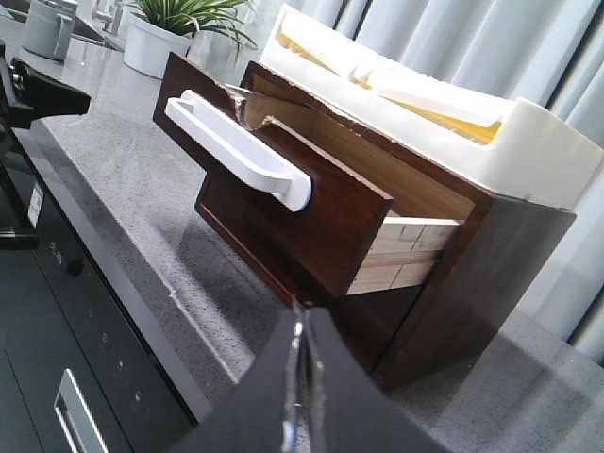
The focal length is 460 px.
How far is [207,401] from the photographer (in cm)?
38.8

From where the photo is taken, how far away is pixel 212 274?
49.8 centimetres

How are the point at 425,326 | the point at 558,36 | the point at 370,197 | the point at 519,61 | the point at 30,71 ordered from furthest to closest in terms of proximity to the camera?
the point at 519,61, the point at 558,36, the point at 30,71, the point at 425,326, the point at 370,197

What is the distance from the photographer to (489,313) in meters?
0.524

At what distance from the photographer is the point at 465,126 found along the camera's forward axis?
38.4cm

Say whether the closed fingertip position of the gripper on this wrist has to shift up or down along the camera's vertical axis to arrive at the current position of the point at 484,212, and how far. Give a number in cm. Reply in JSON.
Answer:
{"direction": "up", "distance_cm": 3.5}

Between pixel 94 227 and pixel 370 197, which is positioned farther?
pixel 94 227

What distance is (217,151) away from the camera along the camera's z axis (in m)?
0.362

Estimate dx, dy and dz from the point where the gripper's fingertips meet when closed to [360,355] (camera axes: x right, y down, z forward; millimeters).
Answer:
(50, 98, 317)

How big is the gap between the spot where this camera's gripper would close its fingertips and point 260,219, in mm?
260

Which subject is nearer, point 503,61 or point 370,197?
point 370,197

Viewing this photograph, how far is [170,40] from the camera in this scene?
1237mm

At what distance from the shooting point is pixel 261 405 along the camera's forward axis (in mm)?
73

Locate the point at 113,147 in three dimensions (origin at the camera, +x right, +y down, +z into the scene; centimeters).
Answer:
(-29.2, -10.5, 70.7)

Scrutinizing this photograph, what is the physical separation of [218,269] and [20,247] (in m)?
0.449

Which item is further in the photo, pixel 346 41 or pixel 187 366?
pixel 346 41

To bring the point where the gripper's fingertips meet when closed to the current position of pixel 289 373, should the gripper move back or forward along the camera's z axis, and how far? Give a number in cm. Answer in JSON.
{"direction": "back", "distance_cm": 3.5}

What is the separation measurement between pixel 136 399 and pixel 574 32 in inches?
34.21

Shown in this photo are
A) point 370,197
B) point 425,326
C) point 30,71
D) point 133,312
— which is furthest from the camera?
point 133,312

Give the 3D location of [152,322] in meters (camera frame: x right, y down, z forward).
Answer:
(-0.157, 0.108, 0.476)

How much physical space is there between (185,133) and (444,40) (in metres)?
0.746

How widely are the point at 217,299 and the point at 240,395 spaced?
1.297 ft

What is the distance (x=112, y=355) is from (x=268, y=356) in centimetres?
51.7

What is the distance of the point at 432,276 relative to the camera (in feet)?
1.280

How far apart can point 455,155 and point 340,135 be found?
0.699 ft

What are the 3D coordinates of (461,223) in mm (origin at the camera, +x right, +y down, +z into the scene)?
(129, 5, 383)

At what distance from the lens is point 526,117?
35.6cm
